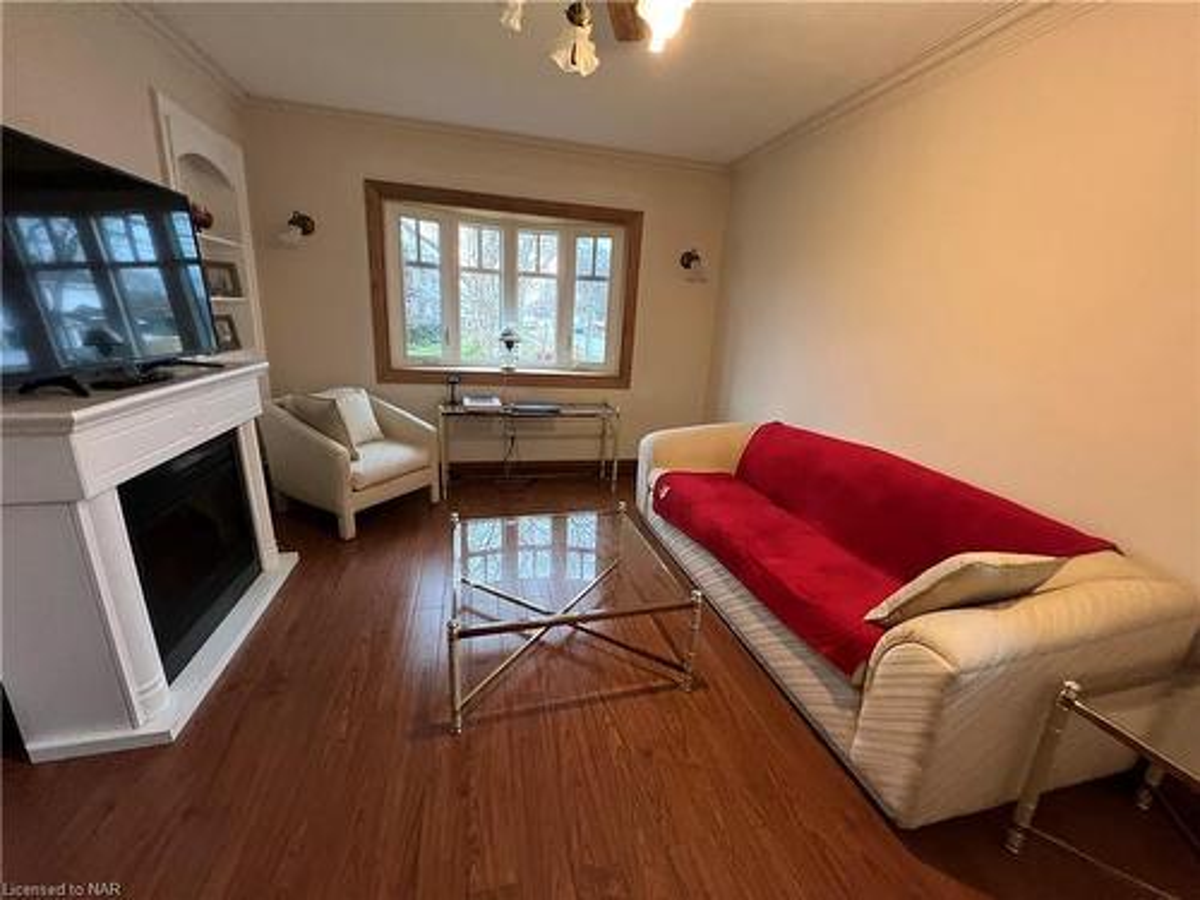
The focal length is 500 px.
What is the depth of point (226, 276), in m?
2.819
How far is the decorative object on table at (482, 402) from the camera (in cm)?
356.1
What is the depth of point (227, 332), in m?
2.773
